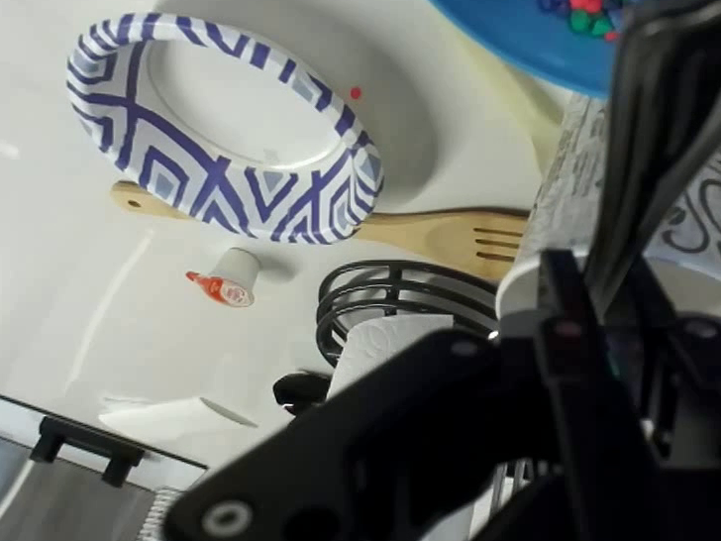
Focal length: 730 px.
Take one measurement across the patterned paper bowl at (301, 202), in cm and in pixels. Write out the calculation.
Real span ~ 14.6 cm
Edge pixels: (75, 50), (376, 201)
Apparent span = sqrt((376 - 75)**2 + (201 - 50)**2) = 337 px
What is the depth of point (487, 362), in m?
0.118
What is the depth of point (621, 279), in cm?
15.1
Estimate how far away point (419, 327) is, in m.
0.441
